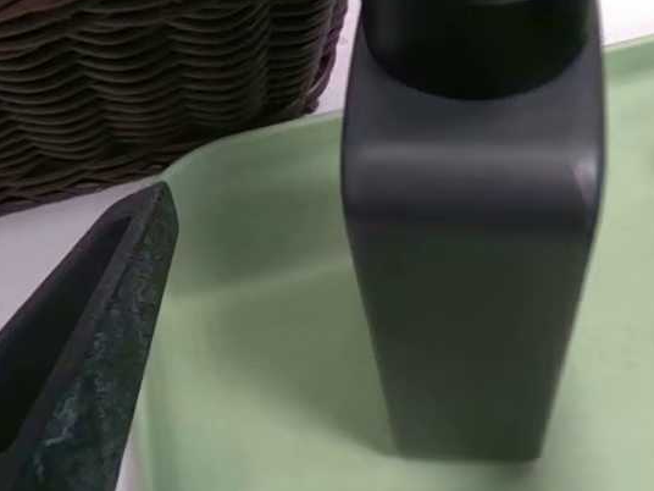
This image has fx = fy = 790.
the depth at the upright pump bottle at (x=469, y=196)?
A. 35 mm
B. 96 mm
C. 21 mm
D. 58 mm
B
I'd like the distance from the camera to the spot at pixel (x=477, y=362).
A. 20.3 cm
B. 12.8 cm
B
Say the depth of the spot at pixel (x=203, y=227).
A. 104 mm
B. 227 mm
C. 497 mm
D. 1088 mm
B
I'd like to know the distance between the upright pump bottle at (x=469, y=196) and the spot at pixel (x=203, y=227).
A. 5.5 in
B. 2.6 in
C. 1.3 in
A
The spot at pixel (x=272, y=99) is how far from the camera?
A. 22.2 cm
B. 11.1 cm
A
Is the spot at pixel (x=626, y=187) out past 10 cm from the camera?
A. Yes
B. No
A
